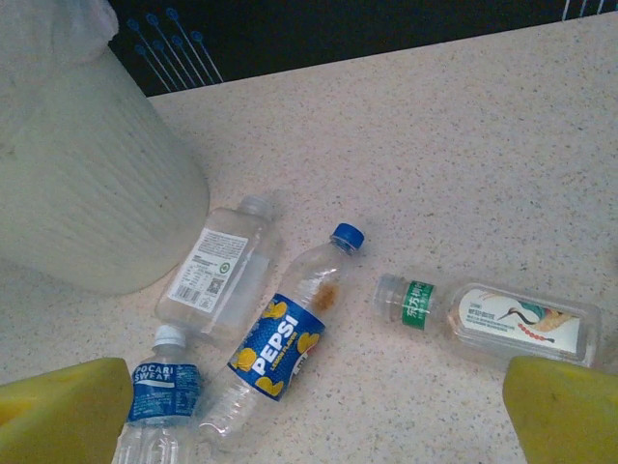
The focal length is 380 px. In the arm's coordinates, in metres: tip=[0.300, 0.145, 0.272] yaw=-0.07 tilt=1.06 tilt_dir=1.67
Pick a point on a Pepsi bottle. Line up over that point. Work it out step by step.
Pepsi bottle: pixel (280, 343)
Where the gripper would land: (412, 446)
Error right in the picture ≈ -0.094 m
Error up in the picture ≈ 0.076 m
Picture right, in the arm's axes = (cos(yaw), sin(yaw)) = (cos(-0.07), sin(-0.07)) = (0.998, -0.070)
Picture up, in the arm's axes = (-sin(yaw), cos(yaw)) = (0.070, 0.998)
Move = error right × picture right + error up × picture up = -0.094 × (0.998, -0.070) + 0.076 × (0.070, 0.998) = (-0.088, 0.082) m
Target = tip + move = (0.300, 0.145) + (-0.088, 0.082) = (0.212, 0.227) m
Length of the move = √((-0.088)² + 0.082²) = 0.120 m
Lined up before the move (within 0.02 m)? 0.120 ≥ 0.02, so no
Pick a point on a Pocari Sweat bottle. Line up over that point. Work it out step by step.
Pocari Sweat bottle: pixel (164, 396)
Where the gripper would land: (412, 446)
Error right in the picture ≈ -0.201 m
Error up in the picture ≈ 0.040 m
Picture right, in the arm's axes = (cos(yaw), sin(yaw)) = (cos(-0.07), sin(-0.07)) = (0.998, -0.070)
Picture up, in the arm's axes = (-sin(yaw), cos(yaw)) = (0.070, 0.998)
Move = error right × picture right + error up × picture up = -0.201 × (0.998, -0.070) + 0.040 × (0.070, 0.998) = (-0.198, 0.054) m
Target = tip + move = (0.300, 0.145) + (-0.198, 0.054) = (0.102, 0.199) m
Length of the move = √((-0.198)² + 0.054²) = 0.205 m
Lined up before the move (within 0.02 m)? 0.205 ≥ 0.02, so no
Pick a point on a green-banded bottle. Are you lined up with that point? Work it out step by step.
Green-banded bottle: pixel (492, 317)
Where the gripper would land: (412, 446)
Error right in the picture ≈ 0.075 m
Error up in the picture ≈ 0.077 m
Picture right, in the arm's axes = (cos(yaw), sin(yaw)) = (cos(-0.07), sin(-0.07)) = (0.998, -0.070)
Picture up, in the arm's axes = (-sin(yaw), cos(yaw)) = (0.070, 0.998)
Move = error right × picture right + error up × picture up = 0.075 × (0.998, -0.070) + 0.077 × (0.070, 0.998) = (0.080, 0.072) m
Target = tip + move = (0.300, 0.145) + (0.080, 0.072) = (0.380, 0.217) m
Length of the move = √(0.080² + 0.072²) = 0.108 m
Lined up (within 0.02 m)? 0.108 ≥ 0.02, so no
